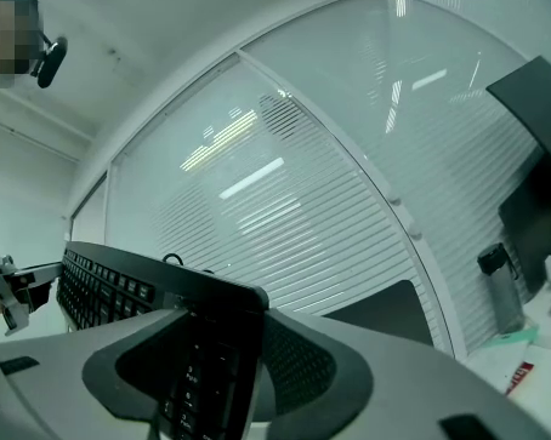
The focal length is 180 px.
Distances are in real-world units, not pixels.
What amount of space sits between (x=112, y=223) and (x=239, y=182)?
864mm

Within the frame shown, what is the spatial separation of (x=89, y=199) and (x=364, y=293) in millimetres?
2009

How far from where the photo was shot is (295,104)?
63.1 cm

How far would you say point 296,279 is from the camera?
462 mm

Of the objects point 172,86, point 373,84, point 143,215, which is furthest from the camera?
point 172,86

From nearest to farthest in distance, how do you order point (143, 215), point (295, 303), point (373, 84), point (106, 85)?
point (295, 303), point (373, 84), point (143, 215), point (106, 85)

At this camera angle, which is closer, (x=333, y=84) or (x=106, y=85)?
(x=333, y=84)

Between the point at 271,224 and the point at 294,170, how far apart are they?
182 mm

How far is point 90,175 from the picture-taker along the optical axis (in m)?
1.101

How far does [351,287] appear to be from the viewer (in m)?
0.419

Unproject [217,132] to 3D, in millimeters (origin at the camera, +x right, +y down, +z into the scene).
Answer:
(-238, -386, 725)

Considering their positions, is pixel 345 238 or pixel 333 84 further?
pixel 333 84

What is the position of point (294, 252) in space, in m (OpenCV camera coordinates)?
(0.050, 0.085, 0.484)

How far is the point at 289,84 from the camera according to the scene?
654 mm

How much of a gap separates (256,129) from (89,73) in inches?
88.59

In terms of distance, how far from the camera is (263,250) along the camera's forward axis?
1.671 feet

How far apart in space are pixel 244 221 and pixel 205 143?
0.438 meters

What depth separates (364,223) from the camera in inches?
17.92

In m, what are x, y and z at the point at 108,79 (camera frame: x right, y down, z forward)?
(-1.703, -1.584, 1.146)

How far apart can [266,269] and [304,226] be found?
15.4 cm

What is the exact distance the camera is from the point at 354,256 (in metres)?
0.440

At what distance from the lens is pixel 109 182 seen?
92.6 centimetres

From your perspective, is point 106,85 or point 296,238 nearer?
point 296,238
